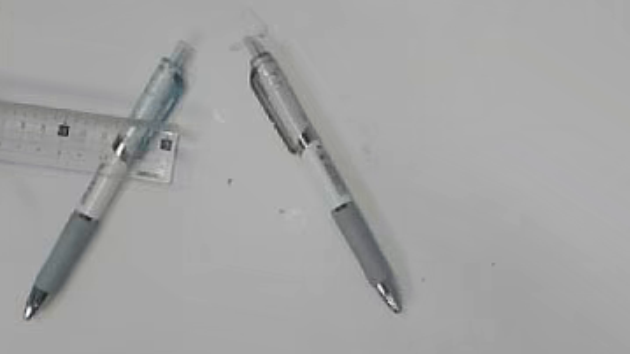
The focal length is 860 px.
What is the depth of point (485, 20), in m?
0.41
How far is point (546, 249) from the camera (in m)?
0.40
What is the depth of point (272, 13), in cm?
42.1
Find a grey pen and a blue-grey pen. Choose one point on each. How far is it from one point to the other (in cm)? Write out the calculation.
Grey pen: at (272, 86), depth: about 40.8 cm
Blue-grey pen: at (164, 93), depth: about 41.4 cm
Offset in the image plane: about 5.3 cm
Depth offset = 41.4 - 40.8 = 0.6 cm
Distance = sqrt(offset in the image plane^2 + depth offset^2) = sqrt(5.3^2 + 0.6^2) = 5.3 cm
